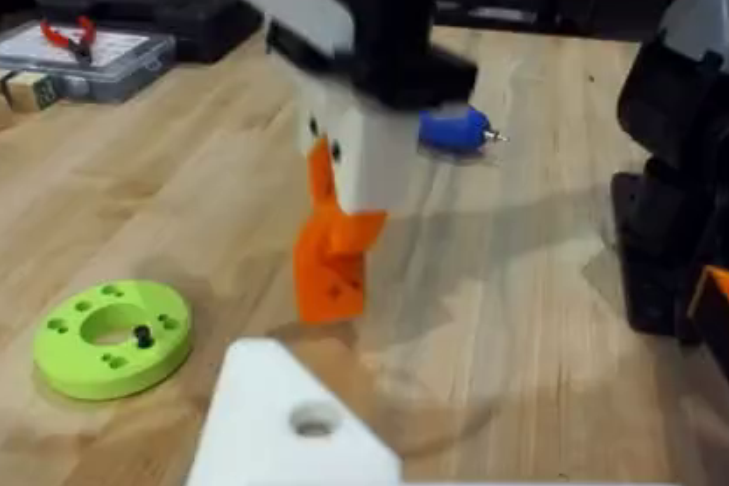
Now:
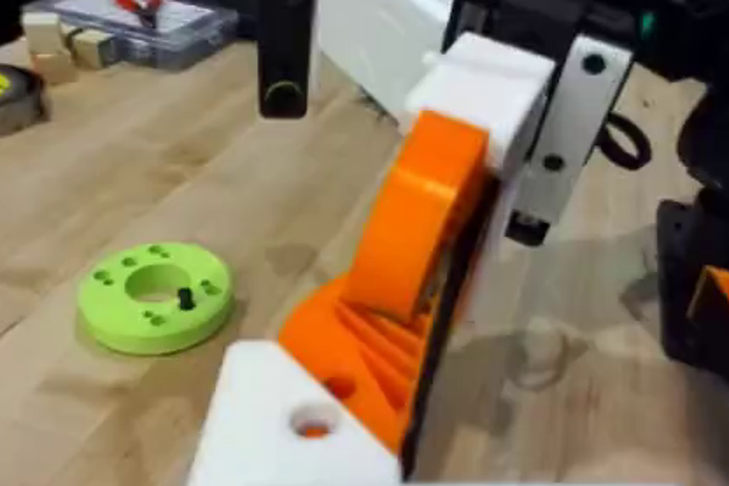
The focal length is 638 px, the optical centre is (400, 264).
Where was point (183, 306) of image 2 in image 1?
[141, 344]
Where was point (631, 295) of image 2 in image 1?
[592, 272]
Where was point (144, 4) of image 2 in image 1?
[77, 39]
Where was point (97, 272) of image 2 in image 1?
[50, 321]
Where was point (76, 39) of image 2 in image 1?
[9, 83]
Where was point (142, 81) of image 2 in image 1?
[83, 118]
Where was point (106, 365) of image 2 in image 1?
[67, 416]
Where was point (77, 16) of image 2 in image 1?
[10, 60]
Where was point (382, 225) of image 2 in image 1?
moved
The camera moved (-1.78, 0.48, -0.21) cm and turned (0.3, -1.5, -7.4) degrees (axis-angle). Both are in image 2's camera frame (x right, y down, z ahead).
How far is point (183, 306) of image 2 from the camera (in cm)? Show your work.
Same point in image 1: (141, 344)
Lens distortion: small
Corrected for the turn = (141, 344) rotated by (-0.3, 1.5, 7.4) degrees = (152, 314)
Disparity in x = 152 − 183 = -31 px
Pixels from centre = 152 − 400 = -248 px
Depth = (focal length × move right − pixels from centre × move ahead) ÷ disparity = (638 × (-1.78) − (-248) × (-0.21)) ÷ (-31) = (-1135.64 − 52.08) ÷ (-31) = -1187.72 ÷ (-31) = 38.3 cm
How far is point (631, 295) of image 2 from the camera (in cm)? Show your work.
Same point in image 1: (592, 272)
Lens distortion: small
Corrected for the turn = (592, 272) rotated by (-0.3, 1.5, 7.4) degrees = (607, 301)
Disparity in x = 607 − 631 = -24 px
Pixels from centre = 607 − 400 = 207 px
Depth = (focal length × move right − pixels from centre × move ahead) ÷ disparity = (638 × (-1.78) − 207 × (-0.21)) ÷ (-24) = (-1135.64 − (-43.47)) ÷ (-24) = -1092.17 ÷ (-24) = 45.5 cm
